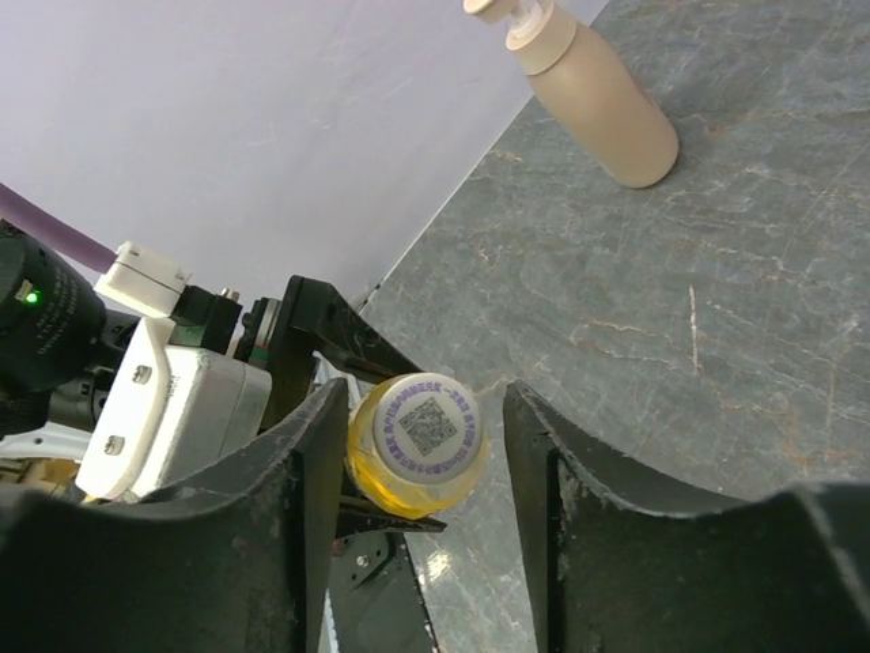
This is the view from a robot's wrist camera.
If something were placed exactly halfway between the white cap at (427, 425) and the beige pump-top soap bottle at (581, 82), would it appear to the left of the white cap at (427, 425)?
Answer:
no
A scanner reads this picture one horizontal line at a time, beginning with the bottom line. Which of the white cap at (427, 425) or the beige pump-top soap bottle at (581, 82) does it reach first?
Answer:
the white cap
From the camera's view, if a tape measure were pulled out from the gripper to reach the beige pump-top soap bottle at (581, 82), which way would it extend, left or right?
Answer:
right
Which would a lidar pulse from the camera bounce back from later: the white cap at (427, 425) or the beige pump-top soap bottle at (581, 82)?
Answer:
the beige pump-top soap bottle
